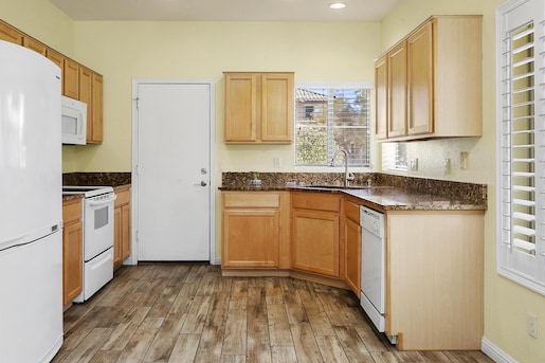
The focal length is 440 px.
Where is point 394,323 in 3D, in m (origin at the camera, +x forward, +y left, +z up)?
(2.74, -0.76, -0.88)

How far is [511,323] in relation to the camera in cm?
247

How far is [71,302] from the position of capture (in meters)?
3.40

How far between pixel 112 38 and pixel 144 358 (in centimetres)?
373

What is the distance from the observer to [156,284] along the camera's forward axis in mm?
4110

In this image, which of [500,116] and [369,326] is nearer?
[500,116]

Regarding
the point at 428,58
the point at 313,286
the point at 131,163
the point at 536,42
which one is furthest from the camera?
the point at 131,163

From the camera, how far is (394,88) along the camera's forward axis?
3514mm

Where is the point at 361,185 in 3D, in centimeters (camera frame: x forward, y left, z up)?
(493, -99, -5)

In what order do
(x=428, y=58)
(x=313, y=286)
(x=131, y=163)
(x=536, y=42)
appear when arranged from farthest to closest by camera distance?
(x=131, y=163)
(x=313, y=286)
(x=428, y=58)
(x=536, y=42)

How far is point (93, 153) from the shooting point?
16.2 feet

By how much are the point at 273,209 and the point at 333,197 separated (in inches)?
26.4

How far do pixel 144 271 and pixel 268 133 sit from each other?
6.47ft

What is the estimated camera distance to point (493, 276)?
105 inches

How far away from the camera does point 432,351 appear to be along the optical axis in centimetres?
272

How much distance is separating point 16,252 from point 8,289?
179 millimetres

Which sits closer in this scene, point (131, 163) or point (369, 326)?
point (369, 326)

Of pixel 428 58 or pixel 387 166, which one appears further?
pixel 387 166

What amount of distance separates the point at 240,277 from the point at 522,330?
262 cm

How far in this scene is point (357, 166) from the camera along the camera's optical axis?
5.08 m

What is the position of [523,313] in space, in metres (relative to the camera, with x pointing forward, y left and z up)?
(2.38, -1.34, -0.71)

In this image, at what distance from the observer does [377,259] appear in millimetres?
2926

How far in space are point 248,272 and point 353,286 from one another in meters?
1.25
